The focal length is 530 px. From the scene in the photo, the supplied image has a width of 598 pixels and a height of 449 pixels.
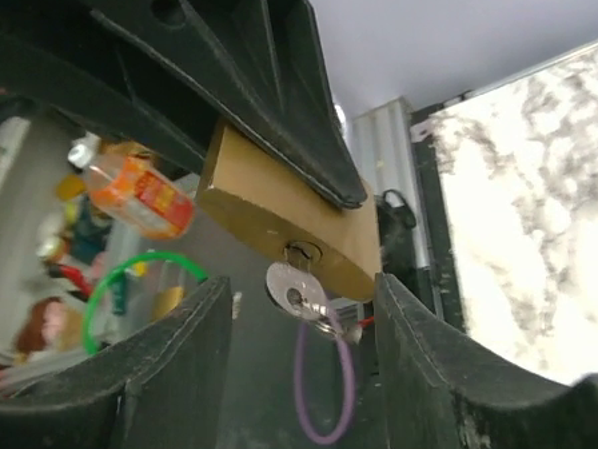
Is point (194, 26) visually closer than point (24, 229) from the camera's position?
Yes

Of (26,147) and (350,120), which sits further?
(26,147)

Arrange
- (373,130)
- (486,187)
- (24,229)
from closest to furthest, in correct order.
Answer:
(486,187)
(373,130)
(24,229)

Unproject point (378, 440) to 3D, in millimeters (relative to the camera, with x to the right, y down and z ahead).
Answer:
(78, 211, 511)

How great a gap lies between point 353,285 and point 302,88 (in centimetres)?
7.1

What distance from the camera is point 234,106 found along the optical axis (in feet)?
0.509

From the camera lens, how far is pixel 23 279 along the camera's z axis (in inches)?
92.47

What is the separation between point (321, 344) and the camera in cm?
60.6

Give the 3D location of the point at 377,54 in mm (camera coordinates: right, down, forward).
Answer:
(104, -227, 690)

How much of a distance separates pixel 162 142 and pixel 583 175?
49.8 centimetres

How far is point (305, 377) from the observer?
1.955ft

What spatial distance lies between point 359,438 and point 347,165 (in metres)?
0.420

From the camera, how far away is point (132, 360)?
0.088 metres

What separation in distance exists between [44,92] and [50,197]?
2706 millimetres

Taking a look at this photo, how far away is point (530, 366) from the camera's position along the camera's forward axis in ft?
1.534

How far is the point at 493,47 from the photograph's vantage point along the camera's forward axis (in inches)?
26.23

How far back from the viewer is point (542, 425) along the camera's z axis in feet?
0.142

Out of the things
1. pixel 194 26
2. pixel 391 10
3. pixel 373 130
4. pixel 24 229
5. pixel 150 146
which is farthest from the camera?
pixel 24 229

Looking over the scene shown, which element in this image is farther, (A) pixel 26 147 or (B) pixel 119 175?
(A) pixel 26 147

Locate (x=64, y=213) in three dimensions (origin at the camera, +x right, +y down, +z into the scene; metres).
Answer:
(-1.118, -0.055, 2.551)

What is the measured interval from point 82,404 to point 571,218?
543 millimetres

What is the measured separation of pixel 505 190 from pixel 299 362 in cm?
30.5

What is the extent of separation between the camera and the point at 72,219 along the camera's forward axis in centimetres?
246.6
